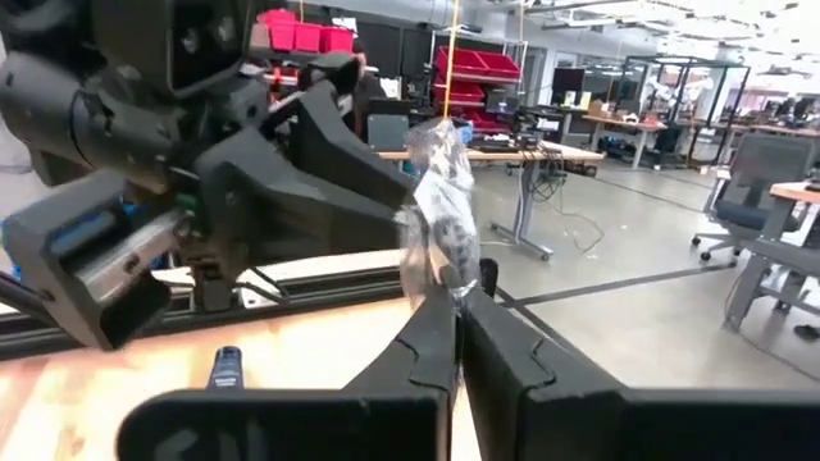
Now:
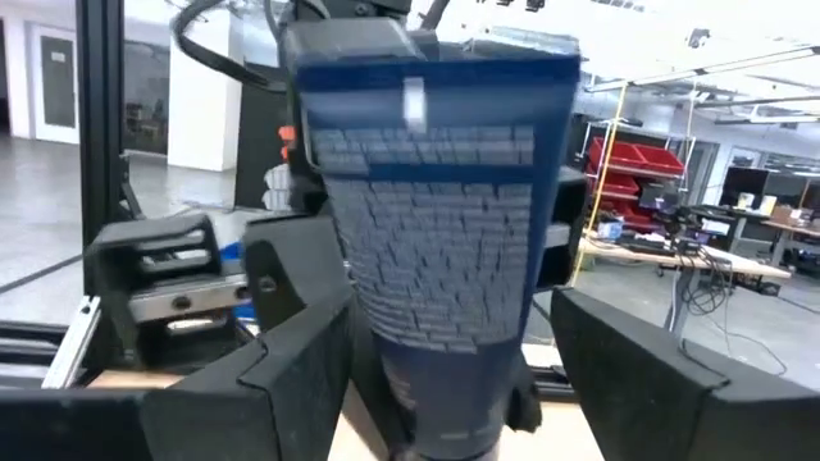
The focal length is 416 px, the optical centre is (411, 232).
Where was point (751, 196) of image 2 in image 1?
[573, 93]
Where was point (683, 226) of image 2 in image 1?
[523, 124]
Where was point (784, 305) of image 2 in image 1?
[601, 184]
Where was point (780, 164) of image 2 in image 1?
[592, 65]
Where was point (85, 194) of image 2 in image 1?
out of view
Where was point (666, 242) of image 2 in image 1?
[511, 140]
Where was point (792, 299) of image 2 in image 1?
[606, 178]
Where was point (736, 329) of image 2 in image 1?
[568, 210]
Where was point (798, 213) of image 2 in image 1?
[606, 106]
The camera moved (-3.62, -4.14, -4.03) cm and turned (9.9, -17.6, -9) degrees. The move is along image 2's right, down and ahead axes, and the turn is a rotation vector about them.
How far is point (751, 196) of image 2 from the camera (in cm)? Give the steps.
In image 1: (573, 93)
Lens distortion: small
With the camera's turn undone = (573, 93) rotated by (-9.9, 17.6, 9) degrees = (754, 192)
Parallax in y = 192 − 196 = -4 px, too small to triangulate
Depth ≈ 464.2 cm
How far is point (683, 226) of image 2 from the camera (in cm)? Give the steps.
In image 1: (523, 124)
Lens distortion: small
With the camera's turn undone = (523, 124) rotated by (-9.9, 17.6, 9) degrees = (684, 220)
Parallax in y = 220 − 226 = -6 px, too small to triangulate
Depth ≈ 302.8 cm
